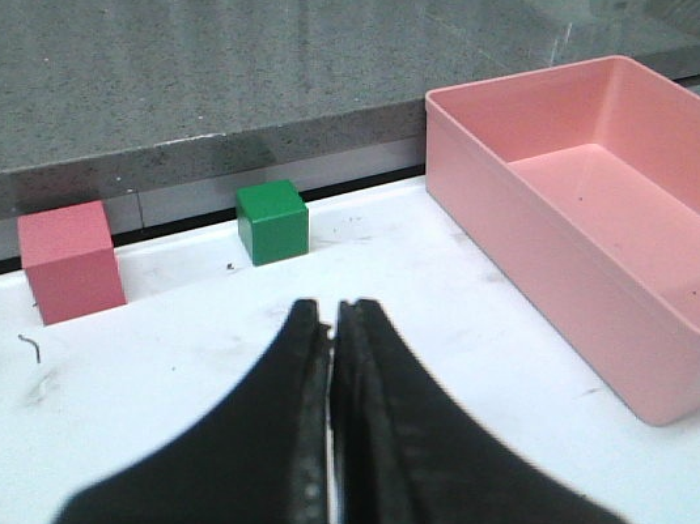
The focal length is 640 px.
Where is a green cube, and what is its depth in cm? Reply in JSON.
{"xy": [272, 214], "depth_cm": 51.0}
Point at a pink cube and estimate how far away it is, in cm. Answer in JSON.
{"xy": [70, 263], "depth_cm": 44.9}
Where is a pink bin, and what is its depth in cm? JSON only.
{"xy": [605, 184], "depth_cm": 64.4}
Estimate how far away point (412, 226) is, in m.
0.579
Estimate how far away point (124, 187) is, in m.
0.512
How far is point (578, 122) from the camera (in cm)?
67.4
